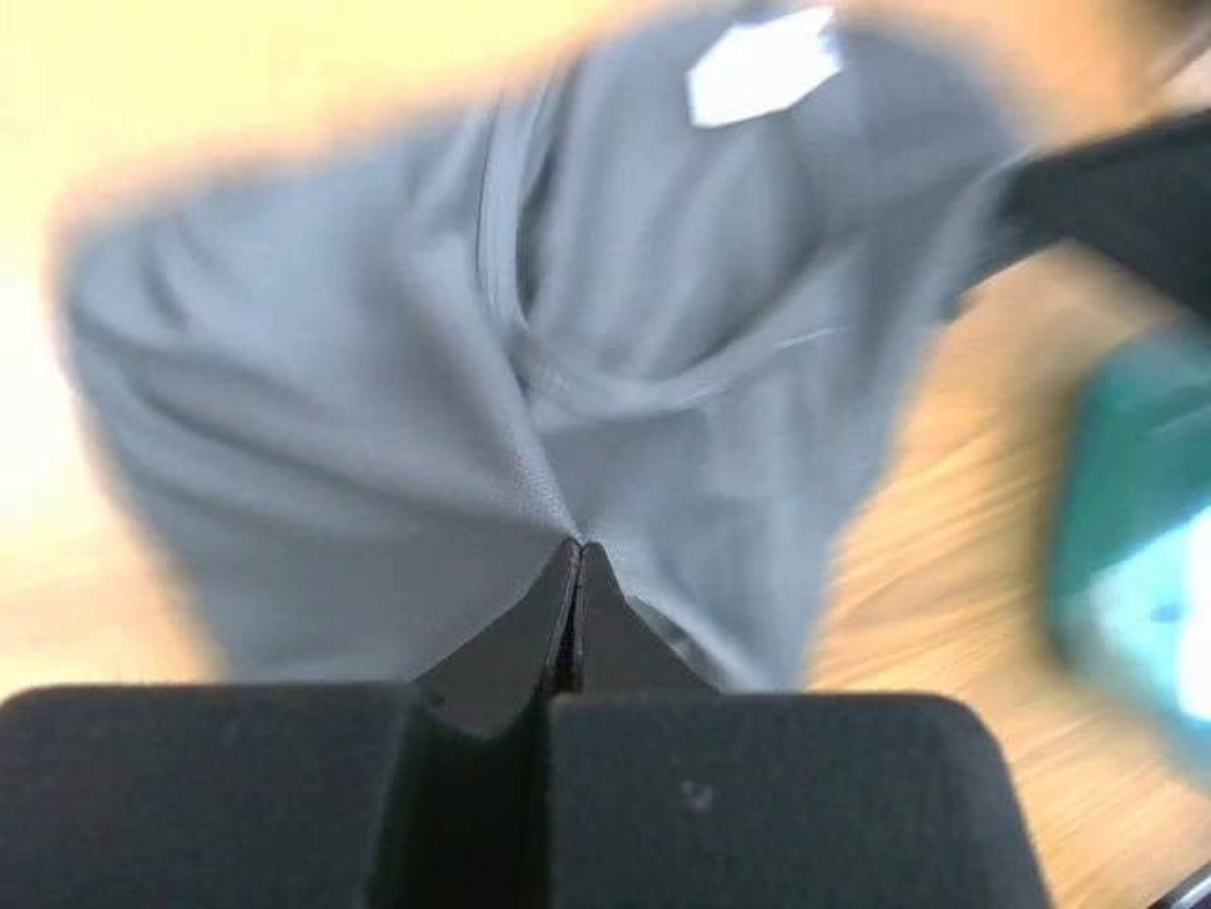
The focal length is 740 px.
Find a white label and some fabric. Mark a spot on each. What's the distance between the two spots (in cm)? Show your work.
White label: pixel (763, 67), depth ≈ 29.1 cm
Fabric: pixel (544, 317), depth ≈ 25.4 cm
Offset across the image ≈ 13.6 cm
Depth offset = 29.1 − 25.4 = 3.7 cm
Straight-line distance = √(offset across the image² + depth offset²) = √(13.6² + 3.7²) = 14.1 cm
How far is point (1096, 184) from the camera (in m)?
0.186
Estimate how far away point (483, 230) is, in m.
0.241
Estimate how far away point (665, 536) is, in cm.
27.9
